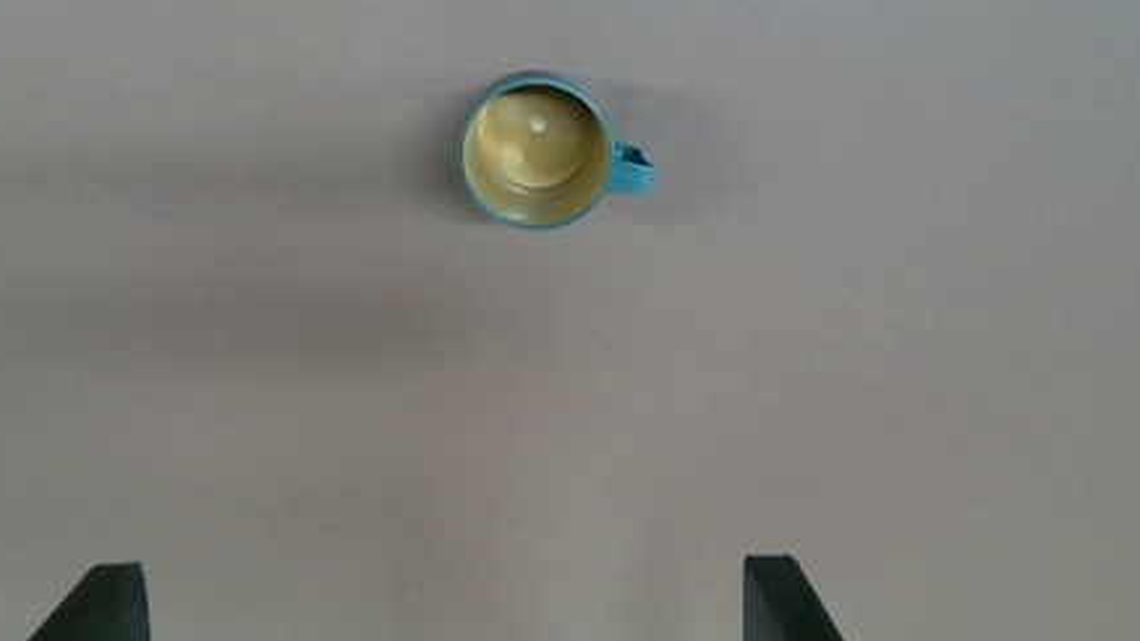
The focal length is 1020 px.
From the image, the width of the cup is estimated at 0.09 m.
